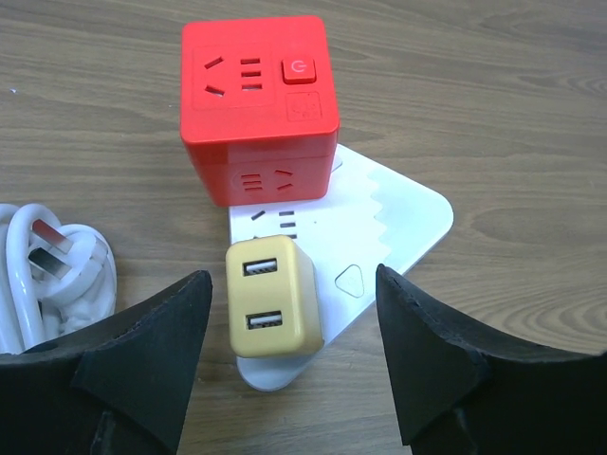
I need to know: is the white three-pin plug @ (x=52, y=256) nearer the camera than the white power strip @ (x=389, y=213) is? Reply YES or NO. YES
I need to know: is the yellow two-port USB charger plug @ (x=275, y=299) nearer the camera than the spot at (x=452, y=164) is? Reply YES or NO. YES
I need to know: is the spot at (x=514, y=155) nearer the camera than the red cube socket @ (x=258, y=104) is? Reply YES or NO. NO
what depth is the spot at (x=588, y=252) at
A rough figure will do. About 28 centimeters from the camera.
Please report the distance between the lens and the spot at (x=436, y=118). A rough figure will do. Its depth is about 29 centimeters.
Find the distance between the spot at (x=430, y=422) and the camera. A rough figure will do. The spot at (x=430, y=422) sits about 9 centimeters away.
